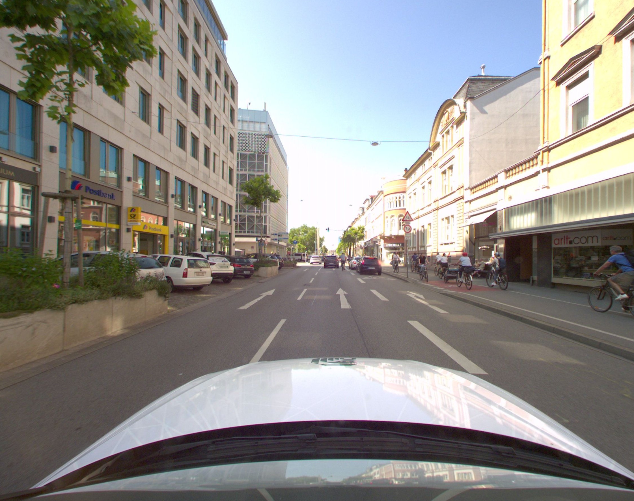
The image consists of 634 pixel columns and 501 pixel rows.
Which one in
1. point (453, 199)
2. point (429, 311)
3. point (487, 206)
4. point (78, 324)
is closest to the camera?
point (78, 324)

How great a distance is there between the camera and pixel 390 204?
50205mm

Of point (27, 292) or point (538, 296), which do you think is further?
point (538, 296)

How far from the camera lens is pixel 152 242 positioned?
21903 mm

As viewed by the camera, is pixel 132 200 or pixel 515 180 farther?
pixel 132 200

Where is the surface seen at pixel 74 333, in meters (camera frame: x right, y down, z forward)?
(-4.20, 1.43, 4.96)

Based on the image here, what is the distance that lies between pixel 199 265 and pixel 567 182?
52.1ft

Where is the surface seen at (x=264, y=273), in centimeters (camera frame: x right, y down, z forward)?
(-371, 161, 1991)

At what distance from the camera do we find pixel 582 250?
11.9 m

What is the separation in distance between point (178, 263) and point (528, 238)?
1801cm

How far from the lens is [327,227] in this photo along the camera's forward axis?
5186cm

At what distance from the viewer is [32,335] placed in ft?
14.0

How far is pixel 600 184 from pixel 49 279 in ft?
53.0

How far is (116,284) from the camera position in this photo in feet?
19.8

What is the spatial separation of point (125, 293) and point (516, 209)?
17.1m

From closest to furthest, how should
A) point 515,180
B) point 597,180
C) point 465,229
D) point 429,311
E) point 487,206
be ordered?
point 429,311, point 597,180, point 515,180, point 487,206, point 465,229

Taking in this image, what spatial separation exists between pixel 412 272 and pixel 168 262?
63.5 ft

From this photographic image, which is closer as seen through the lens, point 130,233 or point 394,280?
point 394,280

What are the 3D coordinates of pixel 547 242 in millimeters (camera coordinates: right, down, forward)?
(10633, -339, 12155)

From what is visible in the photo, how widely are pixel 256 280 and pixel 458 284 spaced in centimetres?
1170

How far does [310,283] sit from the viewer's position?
15207 millimetres

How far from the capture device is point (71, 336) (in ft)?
16.1

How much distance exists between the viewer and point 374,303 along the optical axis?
8.66 m
